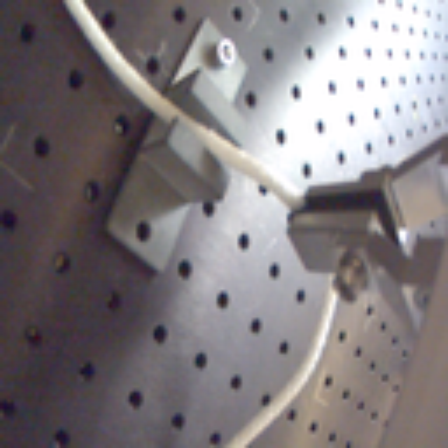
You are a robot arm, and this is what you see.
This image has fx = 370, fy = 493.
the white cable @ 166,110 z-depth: 136 mm.
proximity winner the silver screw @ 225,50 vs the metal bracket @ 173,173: The metal bracket.
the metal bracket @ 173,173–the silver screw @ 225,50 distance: 56 mm.
